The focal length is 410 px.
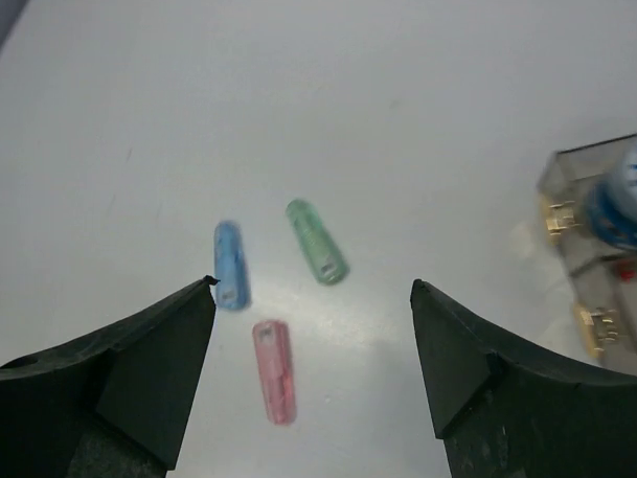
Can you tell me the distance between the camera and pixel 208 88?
0.46m

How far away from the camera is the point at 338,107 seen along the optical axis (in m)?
0.41

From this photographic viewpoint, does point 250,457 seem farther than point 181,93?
No

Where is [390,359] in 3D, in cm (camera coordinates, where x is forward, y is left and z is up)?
(33.0, -5.8, -9.7)

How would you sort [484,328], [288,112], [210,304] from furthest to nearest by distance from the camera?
[288,112] > [210,304] > [484,328]

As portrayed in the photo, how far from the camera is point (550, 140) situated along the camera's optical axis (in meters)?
0.34

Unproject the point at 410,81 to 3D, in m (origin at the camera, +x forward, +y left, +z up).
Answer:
(0.394, -0.089, 0.153)

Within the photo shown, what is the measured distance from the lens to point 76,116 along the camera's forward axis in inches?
19.85

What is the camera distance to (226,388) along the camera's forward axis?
0.36 m

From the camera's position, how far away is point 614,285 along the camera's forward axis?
0.829 feet

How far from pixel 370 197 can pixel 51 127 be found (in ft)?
1.37

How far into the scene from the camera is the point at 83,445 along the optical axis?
2.87 inches

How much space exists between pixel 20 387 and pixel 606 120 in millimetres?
413

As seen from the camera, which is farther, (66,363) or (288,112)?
(288,112)

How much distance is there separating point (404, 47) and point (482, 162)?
0.15m

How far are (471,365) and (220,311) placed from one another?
32.2cm

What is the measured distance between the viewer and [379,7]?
0.43 meters

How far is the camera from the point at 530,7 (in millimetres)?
382

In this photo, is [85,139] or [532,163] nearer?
[532,163]

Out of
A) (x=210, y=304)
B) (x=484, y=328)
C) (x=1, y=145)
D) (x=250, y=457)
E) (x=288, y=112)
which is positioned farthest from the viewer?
(x=1, y=145)

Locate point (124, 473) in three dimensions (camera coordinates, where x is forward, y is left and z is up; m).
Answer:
(0.088, 0.041, -0.050)

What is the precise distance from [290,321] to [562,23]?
14.52 inches

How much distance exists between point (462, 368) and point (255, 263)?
12.04 inches
